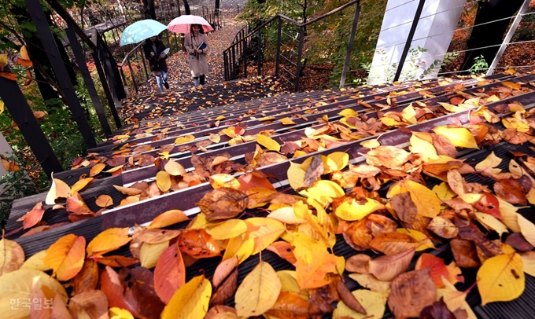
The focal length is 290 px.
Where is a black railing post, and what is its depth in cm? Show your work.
Location: (87, 78)
Opposite edges: (67, 22), (108, 135)
Apparent size = √((108 − 67)² + (135 − 22)²) = 120 px
Physical size ≈ 119.8 cm
Distance = focal length × physical size ÷ apparent size = 290 × 119.8 ÷ 120 = 289.5 cm
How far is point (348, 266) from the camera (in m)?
1.260
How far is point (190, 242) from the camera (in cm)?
130.4
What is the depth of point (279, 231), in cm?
132.0
